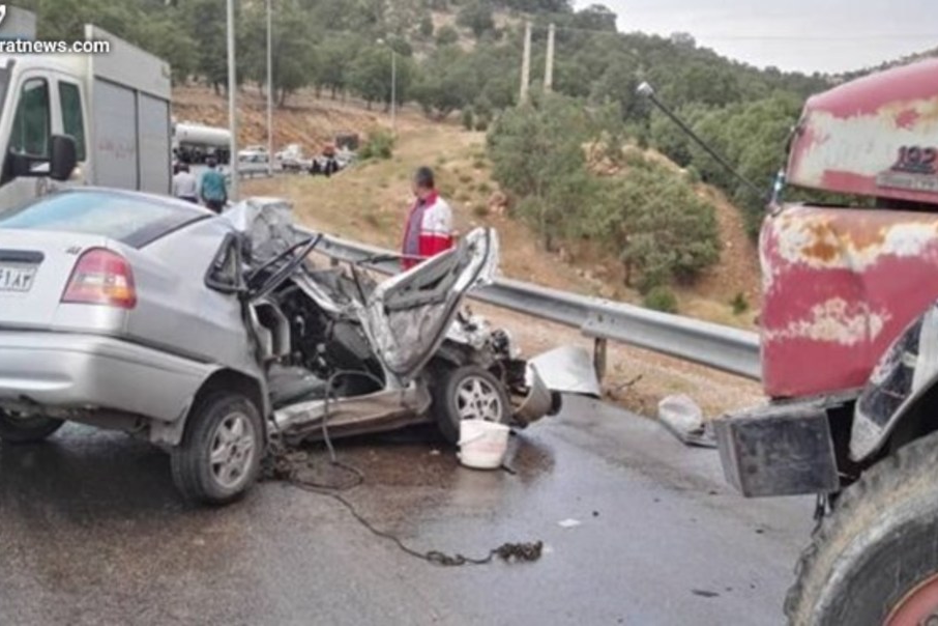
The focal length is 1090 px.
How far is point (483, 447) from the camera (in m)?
6.285
